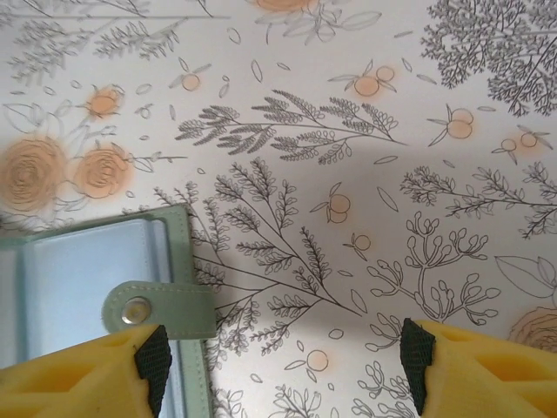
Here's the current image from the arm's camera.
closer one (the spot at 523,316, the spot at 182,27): spot at 523,316
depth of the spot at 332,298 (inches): 6
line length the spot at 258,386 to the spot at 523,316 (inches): 5
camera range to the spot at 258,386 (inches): 6
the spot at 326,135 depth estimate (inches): 6
